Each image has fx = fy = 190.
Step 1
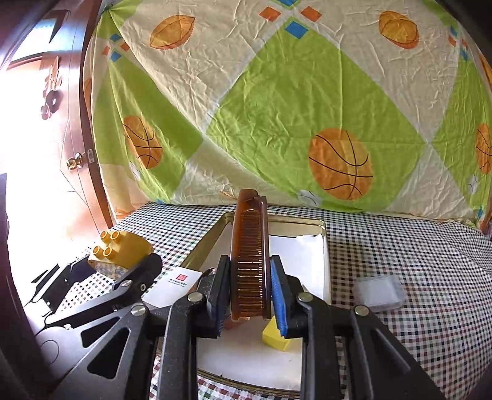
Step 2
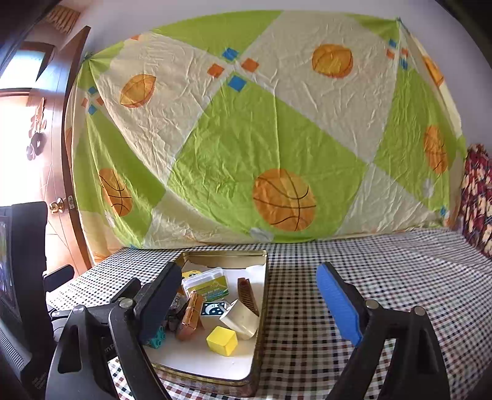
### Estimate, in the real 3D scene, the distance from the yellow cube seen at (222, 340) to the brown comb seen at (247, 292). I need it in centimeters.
Estimated: 11.6 cm.

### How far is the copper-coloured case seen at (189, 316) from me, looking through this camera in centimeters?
About 21.7 cm.

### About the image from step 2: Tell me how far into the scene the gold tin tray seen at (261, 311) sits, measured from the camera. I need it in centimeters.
Somewhere near 21.7 cm.

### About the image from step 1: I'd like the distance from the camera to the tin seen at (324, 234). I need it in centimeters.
Close to 29.5 cm.

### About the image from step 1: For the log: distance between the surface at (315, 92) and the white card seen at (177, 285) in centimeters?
Approximately 40.4 cm.

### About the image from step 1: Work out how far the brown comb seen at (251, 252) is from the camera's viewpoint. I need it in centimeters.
11.7 cm or so.

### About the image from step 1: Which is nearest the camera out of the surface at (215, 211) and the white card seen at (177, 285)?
The white card seen at (177, 285) is closer.

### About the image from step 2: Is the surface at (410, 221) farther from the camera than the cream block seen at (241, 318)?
Yep

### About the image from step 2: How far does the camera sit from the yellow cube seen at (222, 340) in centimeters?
I'd say 19.3 cm.

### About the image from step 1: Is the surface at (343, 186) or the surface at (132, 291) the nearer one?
The surface at (132, 291) is closer.

